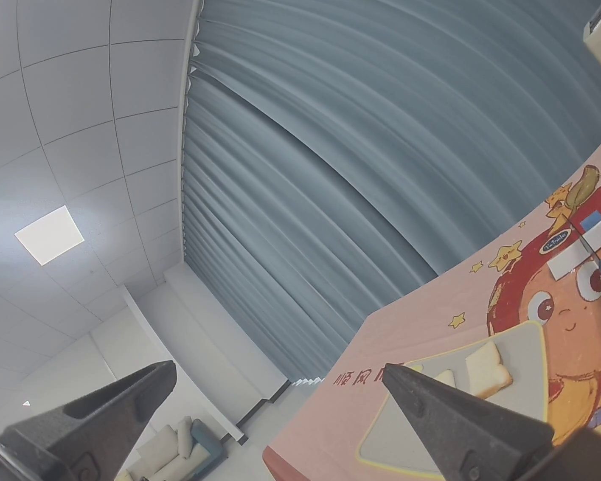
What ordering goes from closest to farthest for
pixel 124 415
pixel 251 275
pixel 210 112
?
pixel 124 415 → pixel 210 112 → pixel 251 275

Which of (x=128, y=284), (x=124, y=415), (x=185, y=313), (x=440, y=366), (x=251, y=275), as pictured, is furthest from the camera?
(x=185, y=313)

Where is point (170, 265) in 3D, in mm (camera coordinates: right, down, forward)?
(-2194, 395, 3352)

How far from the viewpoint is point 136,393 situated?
0.053 metres

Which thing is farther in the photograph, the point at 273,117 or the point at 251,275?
the point at 251,275

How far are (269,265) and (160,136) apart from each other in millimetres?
1601

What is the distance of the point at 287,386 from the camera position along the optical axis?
3164 mm

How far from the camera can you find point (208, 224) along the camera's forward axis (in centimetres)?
237.5

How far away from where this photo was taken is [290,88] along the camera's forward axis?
1.065 meters

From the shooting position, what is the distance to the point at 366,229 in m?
1.203

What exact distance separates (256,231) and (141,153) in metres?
1.328

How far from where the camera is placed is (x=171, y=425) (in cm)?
229.0

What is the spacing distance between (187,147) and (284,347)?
256.0cm

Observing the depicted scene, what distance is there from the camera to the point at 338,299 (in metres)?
1.629

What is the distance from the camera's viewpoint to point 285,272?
1.880 meters

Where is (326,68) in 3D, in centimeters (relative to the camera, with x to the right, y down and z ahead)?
(13.9, -82.9, 92.1)

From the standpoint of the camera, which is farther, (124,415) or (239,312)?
(239,312)

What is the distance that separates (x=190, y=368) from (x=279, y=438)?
3.310 meters

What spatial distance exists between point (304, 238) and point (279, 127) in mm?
764

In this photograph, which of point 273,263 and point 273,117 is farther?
point 273,263

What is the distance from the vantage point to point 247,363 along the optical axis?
10.276ft

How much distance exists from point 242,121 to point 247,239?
102.9cm

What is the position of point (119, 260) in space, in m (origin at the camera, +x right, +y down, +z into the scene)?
(-2.344, 0.223, 2.320)
